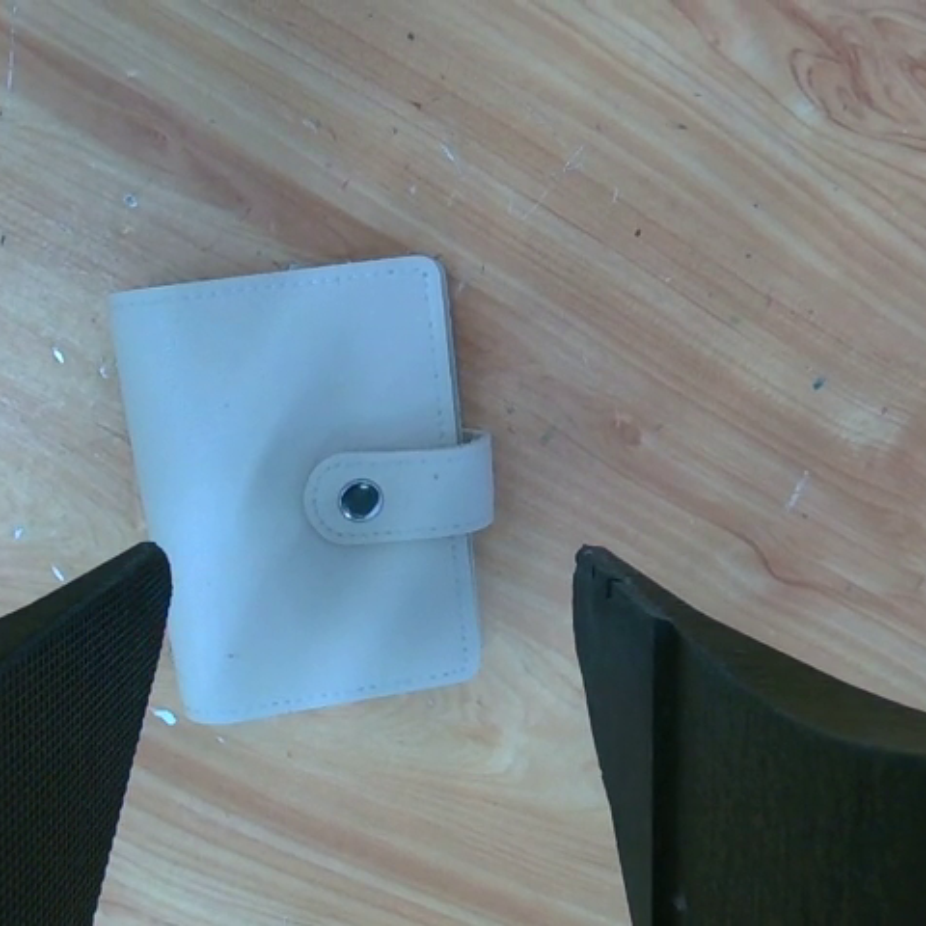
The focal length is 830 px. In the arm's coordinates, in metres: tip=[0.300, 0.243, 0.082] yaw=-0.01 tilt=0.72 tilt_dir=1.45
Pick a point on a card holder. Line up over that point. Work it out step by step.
Card holder: pixel (311, 463)
Spot straight below the gripper: (360, 518)
Error right in the picture ≈ -0.011 m
Error up in the picture ≈ 0.012 m
Picture right, in the arm's axes = (cos(yaw), sin(yaw)) = (cos(-0.01), sin(-0.01)) = (1.000, -0.010)
Picture up, in the arm's axes = (-sin(yaw), cos(yaw)) = (0.010, 1.000)
Move = error right · picture right + error up · picture up = -0.011 · (1.000, -0.010) + 0.012 · (0.010, 1.000) = (-0.011, 0.012) m
New position = tip + move = (0.300, 0.243) + (-0.011, 0.012) = (0.289, 0.255) m
Length of the move = √((-0.011)² + 0.012²) = 0.016 m
Lined up to begin with (within 0.02 m)? 0.016 < 0.02, so yes
